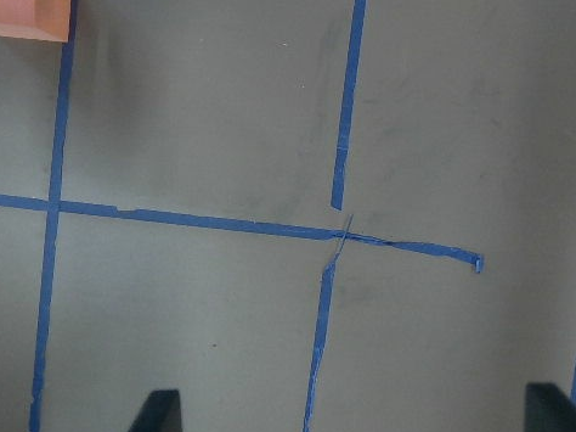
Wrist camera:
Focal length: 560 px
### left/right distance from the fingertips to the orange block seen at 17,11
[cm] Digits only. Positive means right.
-23.0

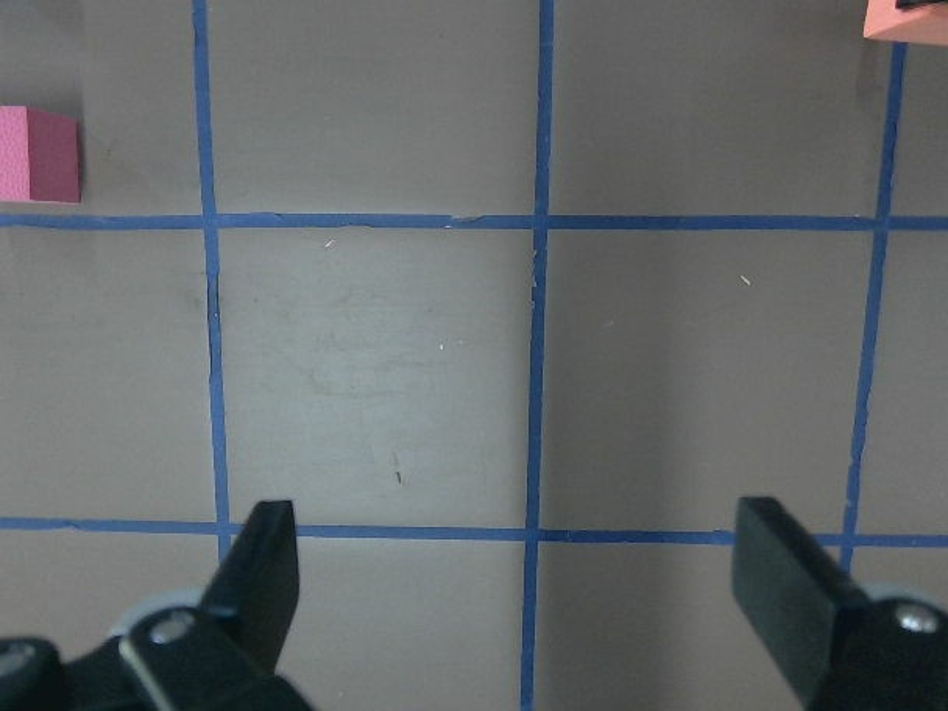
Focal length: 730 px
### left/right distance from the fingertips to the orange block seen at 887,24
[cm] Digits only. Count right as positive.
+23.1

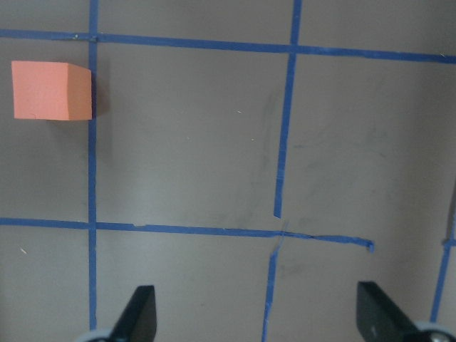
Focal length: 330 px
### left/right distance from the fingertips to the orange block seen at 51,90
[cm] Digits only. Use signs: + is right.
-20.2

